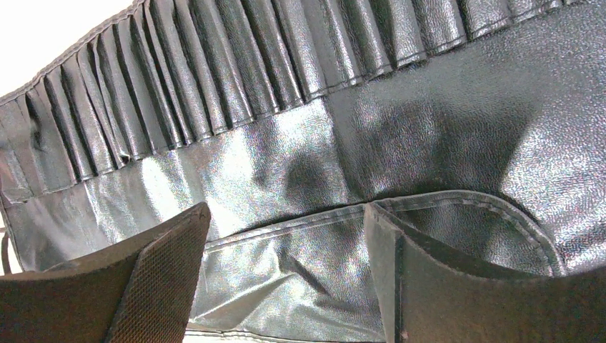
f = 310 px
How long would a straight line from the surface at (x=474, y=186) to the surface at (x=507, y=313) be (mm)? Use a full sentence.
distance from the surface at (x=474, y=186) to the surface at (x=507, y=313) is roughly 88 mm
How long would a straight line from the surface at (x=135, y=312) to the surface at (x=350, y=32) be (mm)? Use a full sentence.
distance from the surface at (x=135, y=312) to the surface at (x=350, y=32) is roughly 130 mm
How long would a straight line from the surface at (x=284, y=232) to the surface at (x=513, y=254) be (mm)? Use a full sentence.
distance from the surface at (x=284, y=232) to the surface at (x=513, y=254) is roughly 109 mm
Answer this for the image: the surface at (x=284, y=232) closer to the camera than the surface at (x=474, y=186)? Reply YES or NO.
NO
Depth of the surface at (x=513, y=254) from the viewer (mm)? Use a full sentence.
The z-distance from the camera to the surface at (x=513, y=254) is 128 mm.
Work out which of the surface at (x=182, y=184) and the surface at (x=507, y=313) is closer to the camera. Use a full sentence.
In this photo, of the surface at (x=182, y=184) and the surface at (x=507, y=313), the one closer to the camera is the surface at (x=507, y=313).
Depth check: is the surface at (x=350, y=32) in front of the surface at (x=135, y=312) from the camera's point of view? Reply YES or NO.
NO
